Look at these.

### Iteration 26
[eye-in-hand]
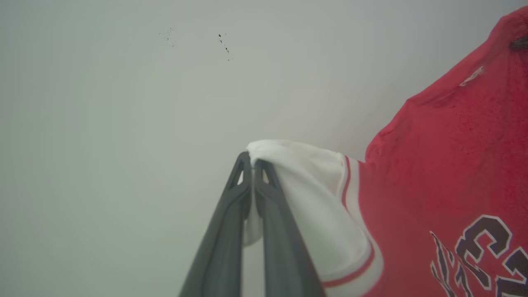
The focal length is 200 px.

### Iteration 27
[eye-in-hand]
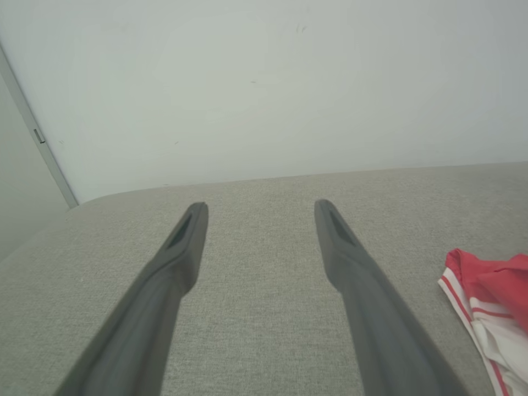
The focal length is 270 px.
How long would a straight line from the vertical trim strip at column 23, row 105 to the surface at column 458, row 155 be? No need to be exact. 1066 millimetres
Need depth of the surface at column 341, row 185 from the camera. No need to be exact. 431 millimetres
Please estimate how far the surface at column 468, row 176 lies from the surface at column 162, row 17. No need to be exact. 647 millimetres
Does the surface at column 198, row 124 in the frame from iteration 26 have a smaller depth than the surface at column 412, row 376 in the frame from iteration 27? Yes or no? no
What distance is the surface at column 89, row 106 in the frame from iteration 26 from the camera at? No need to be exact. 342 millimetres
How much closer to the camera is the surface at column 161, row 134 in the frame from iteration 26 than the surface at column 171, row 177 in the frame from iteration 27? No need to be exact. 359 millimetres
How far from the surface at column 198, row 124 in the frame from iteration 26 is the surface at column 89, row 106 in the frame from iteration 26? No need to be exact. 191 millimetres
